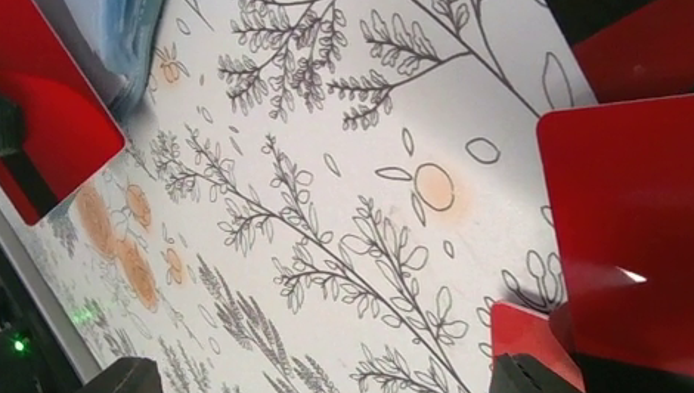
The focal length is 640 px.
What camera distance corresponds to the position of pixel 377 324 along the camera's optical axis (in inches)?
5.53

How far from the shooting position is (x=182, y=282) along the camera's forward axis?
22.1 centimetres

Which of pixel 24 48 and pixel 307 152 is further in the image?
pixel 24 48

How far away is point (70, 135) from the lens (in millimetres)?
194

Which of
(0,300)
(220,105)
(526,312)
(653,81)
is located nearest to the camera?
(653,81)

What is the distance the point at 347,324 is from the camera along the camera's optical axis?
14.9cm

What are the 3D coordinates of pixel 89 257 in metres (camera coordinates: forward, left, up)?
(0.301, 0.124, -0.029)

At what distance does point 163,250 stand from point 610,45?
0.178 m

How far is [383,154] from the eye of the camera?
121 mm

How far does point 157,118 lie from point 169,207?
31mm

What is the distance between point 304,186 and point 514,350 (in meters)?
0.058

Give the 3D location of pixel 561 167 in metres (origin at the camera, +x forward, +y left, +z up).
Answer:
(0.089, -0.030, 0.004)

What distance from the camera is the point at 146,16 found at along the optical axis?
0.166m

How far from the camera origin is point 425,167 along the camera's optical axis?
0.374 feet

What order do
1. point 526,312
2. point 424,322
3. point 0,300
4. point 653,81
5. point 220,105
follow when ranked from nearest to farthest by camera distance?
point 653,81 → point 526,312 → point 424,322 → point 220,105 → point 0,300

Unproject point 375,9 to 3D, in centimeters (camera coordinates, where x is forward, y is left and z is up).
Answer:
(11.0, -0.5, 3.3)

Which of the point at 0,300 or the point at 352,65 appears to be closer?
the point at 352,65

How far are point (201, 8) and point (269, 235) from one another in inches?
2.34

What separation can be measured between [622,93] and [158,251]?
0.594ft

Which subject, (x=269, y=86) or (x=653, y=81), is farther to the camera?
(x=269, y=86)

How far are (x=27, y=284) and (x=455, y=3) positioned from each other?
16.57 inches

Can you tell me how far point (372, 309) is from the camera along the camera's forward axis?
140mm

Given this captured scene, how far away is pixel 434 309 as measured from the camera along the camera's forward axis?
125 millimetres
